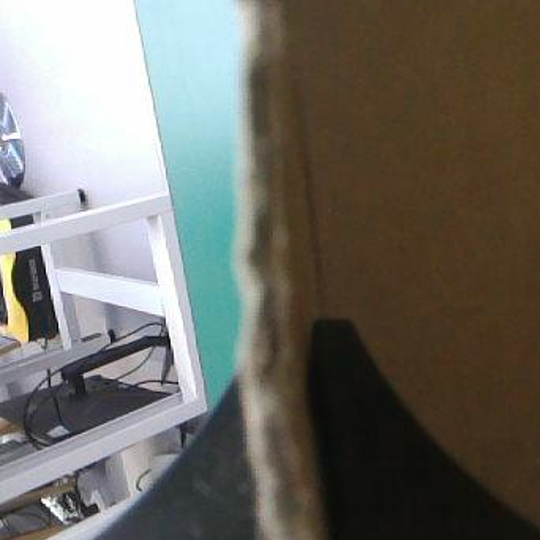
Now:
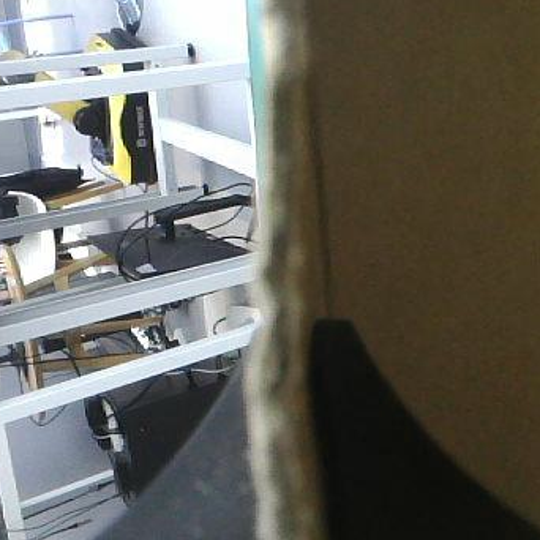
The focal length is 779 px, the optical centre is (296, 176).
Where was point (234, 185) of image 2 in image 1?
[143, 326]
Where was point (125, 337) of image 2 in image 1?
[36, 510]
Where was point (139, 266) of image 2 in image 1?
[50, 429]
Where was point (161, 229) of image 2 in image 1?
[69, 386]
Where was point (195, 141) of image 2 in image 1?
[96, 287]
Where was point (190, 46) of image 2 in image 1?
[81, 192]
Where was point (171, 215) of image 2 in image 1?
[78, 369]
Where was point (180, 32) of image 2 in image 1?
[69, 179]
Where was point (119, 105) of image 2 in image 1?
[9, 261]
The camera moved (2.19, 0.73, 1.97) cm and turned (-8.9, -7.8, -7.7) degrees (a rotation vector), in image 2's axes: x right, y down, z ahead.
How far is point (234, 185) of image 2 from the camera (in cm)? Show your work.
Match in image 1: (143, 326)
Lens distortion: small
Without the rotation = (143, 326) rotated by (8.9, 7.8, 7.7) degrees = (242, 188)
Parallax in x = 242 - 234 = 8 px, too small to triangulate
Depth by eye ≈ 261.5 cm
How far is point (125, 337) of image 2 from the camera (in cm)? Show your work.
Match in image 1: (36, 510)
Lens distortion: small
Without the rotation = (36, 510) rotated by (8.9, 7.8, 7.7) degrees = (128, 338)
Parallax in x = 128 - 125 = 3 px, too small to triangulate
Depth by eye ≈ 328.9 cm
